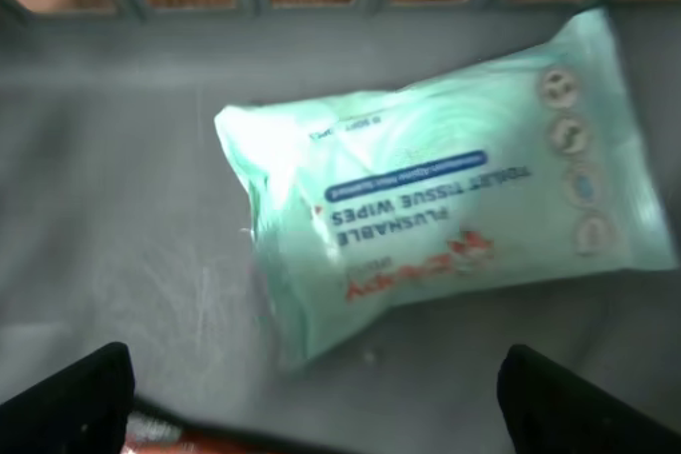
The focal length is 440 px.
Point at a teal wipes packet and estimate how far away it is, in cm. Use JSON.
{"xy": [453, 186], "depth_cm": 12.6}
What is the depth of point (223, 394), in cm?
14.8
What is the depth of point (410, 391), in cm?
15.0
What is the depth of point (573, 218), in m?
0.133
